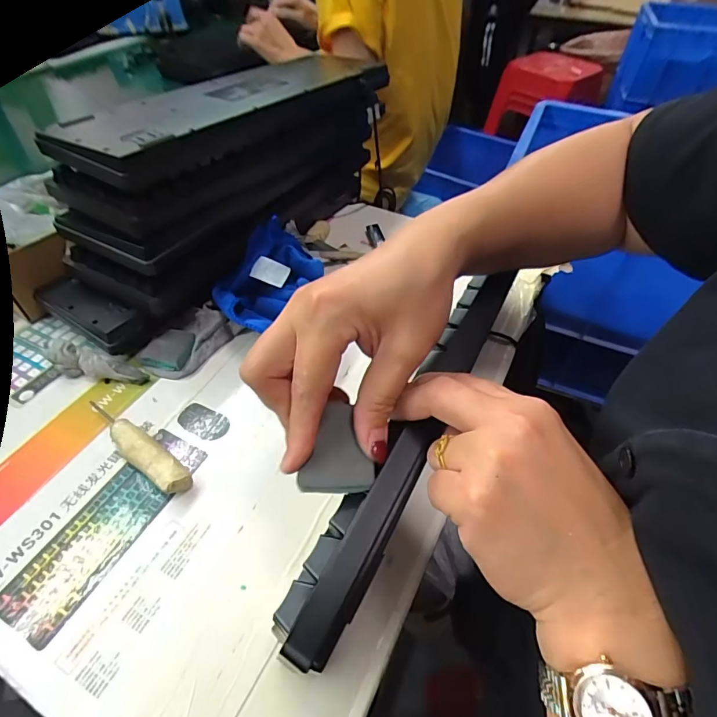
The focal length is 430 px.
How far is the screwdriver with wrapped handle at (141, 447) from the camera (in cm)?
37.5
